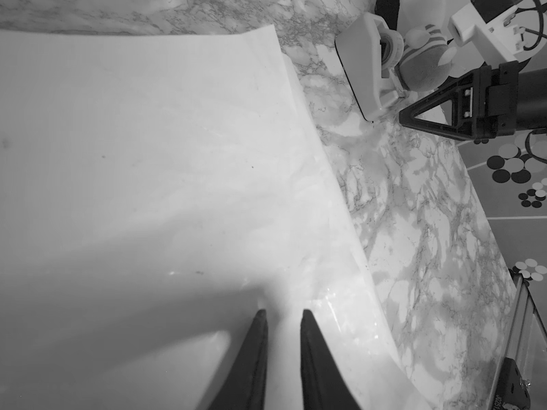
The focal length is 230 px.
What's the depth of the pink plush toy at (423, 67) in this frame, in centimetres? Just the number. 33.5
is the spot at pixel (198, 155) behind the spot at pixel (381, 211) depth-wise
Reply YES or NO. NO
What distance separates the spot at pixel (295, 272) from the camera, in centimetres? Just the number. 11.1
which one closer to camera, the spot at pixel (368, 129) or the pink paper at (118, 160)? pink paper at (118, 160)
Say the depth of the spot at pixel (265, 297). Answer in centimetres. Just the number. 10.3
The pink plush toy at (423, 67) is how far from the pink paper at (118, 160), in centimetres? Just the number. 42.1
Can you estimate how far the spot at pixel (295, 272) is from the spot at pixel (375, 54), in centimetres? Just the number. 27.5
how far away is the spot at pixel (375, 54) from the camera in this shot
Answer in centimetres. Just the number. 26.3
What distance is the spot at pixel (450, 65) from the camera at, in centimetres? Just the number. 33.4
